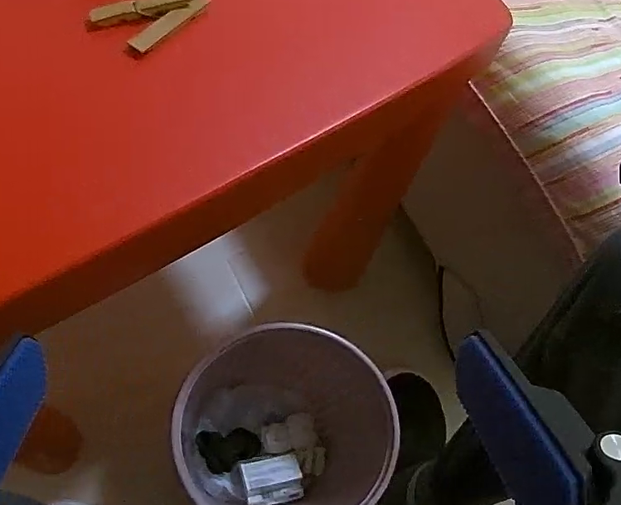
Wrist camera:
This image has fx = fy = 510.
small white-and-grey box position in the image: [269, 478]
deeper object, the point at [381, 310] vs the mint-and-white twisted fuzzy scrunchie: mint-and-white twisted fuzzy scrunchie not visible
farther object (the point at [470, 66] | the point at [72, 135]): point at [470, 66]
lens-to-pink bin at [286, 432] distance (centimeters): 59.9
